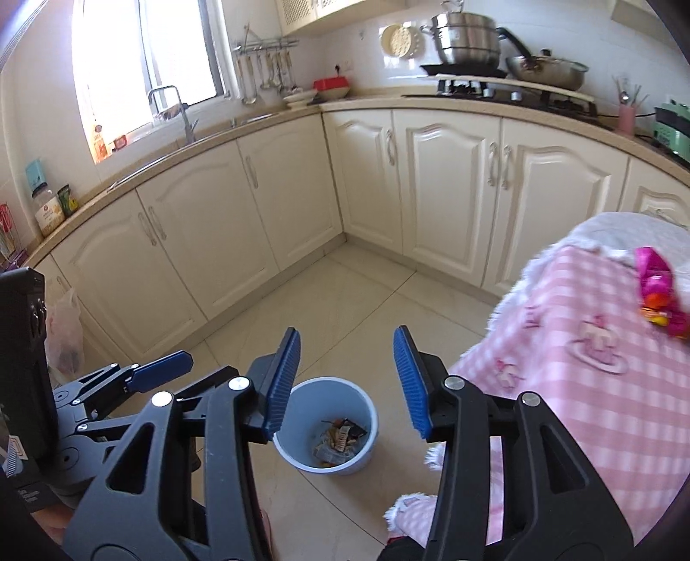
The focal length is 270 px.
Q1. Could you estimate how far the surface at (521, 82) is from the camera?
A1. 53.9 centimeters

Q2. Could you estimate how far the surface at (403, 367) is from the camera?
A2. 10.3 centimeters

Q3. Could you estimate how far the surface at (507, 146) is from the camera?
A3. 62.1 centimeters

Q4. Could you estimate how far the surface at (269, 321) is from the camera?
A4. 115.5 centimeters

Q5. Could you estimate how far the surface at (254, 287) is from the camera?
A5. 120.8 centimeters

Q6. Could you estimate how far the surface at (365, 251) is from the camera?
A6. 146.3 centimeters

